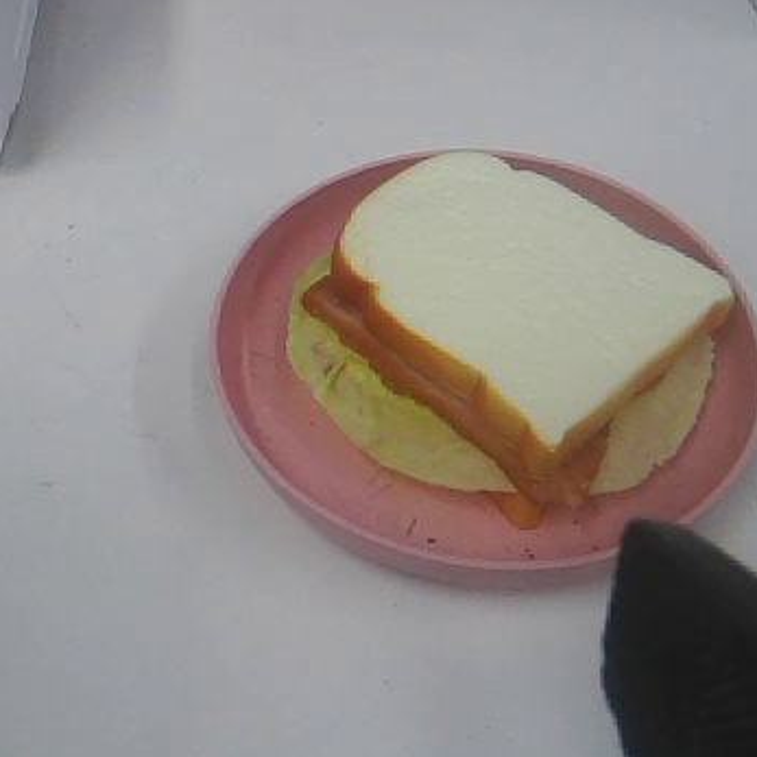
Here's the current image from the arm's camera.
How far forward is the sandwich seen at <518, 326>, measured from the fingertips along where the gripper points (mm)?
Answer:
260 mm.
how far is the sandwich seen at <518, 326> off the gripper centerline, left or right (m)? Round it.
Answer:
Right 0.09 m.
